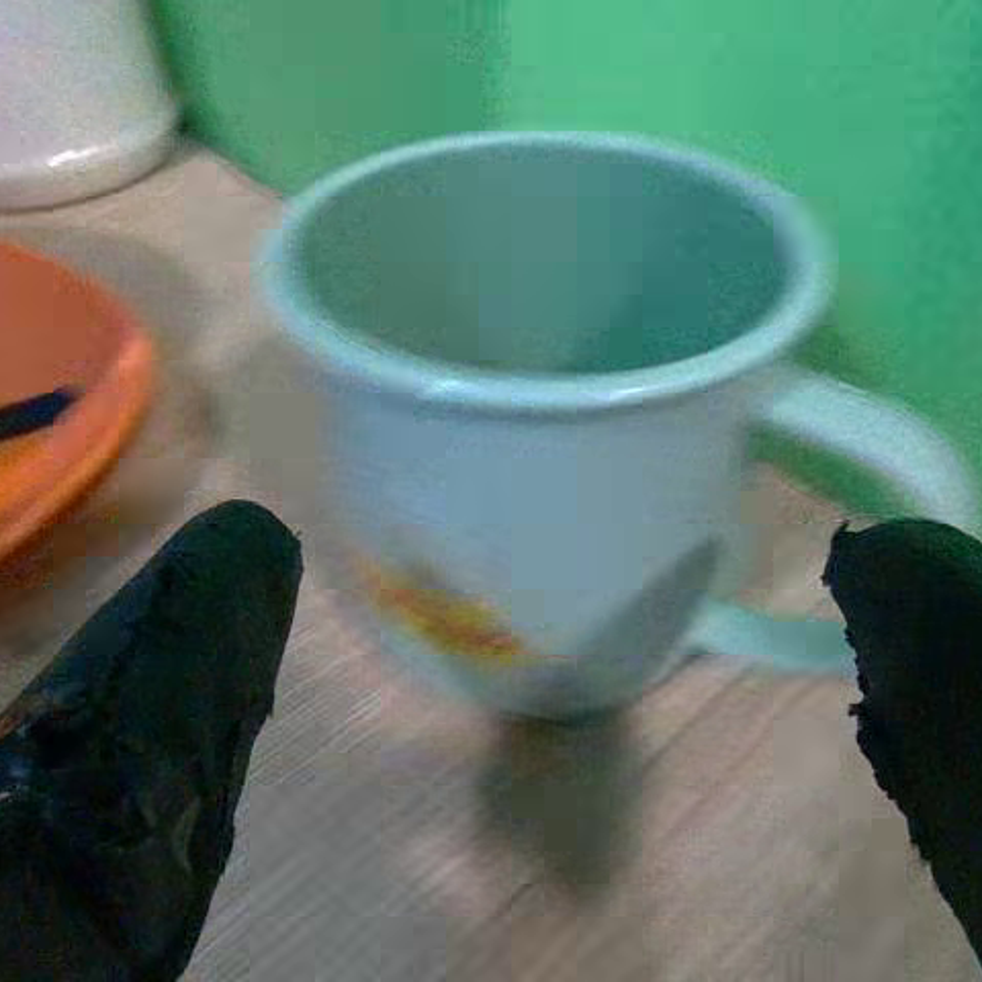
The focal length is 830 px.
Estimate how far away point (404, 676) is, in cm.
16.1
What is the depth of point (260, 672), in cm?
8.4
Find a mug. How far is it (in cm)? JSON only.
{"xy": [545, 410], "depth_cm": 10.7}
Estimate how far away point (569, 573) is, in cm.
13.3
